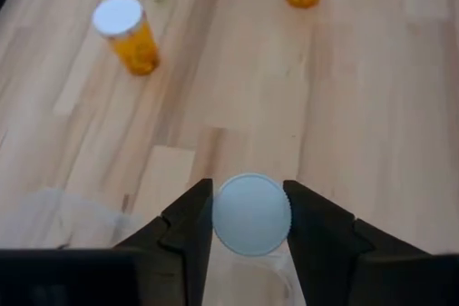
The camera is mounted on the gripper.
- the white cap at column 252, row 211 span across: 2.4 centimeters
